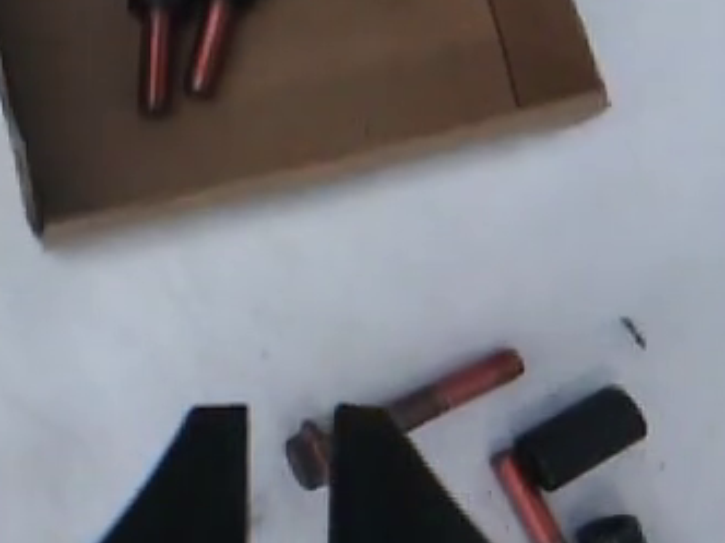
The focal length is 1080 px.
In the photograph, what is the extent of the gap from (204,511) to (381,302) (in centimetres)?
22.9

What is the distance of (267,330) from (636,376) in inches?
4.52

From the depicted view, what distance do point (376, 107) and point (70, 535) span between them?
0.495 ft

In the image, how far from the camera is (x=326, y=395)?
310mm

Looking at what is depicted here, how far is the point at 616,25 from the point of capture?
357mm

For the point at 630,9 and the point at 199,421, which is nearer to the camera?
the point at 199,421

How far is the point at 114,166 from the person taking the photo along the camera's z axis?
0.996 ft

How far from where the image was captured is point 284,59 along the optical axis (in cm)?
32.3

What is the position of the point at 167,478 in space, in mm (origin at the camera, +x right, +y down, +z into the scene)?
(-18, 19, 98)

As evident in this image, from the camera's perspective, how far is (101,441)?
0.951 feet

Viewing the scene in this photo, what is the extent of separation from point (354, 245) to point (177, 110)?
0.216 ft

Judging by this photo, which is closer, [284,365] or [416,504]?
[416,504]

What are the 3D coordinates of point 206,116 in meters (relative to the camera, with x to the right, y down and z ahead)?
(-0.046, -0.046, 0.314)

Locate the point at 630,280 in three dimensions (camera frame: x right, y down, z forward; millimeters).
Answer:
(83, 2, 343)

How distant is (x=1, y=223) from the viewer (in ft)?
0.957

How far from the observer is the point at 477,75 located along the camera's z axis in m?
0.340

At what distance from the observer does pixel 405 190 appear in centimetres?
32.8

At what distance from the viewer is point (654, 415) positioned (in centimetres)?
33.8

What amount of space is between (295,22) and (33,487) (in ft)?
0.507

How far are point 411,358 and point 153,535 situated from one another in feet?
0.767

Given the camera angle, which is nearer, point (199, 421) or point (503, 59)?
point (199, 421)
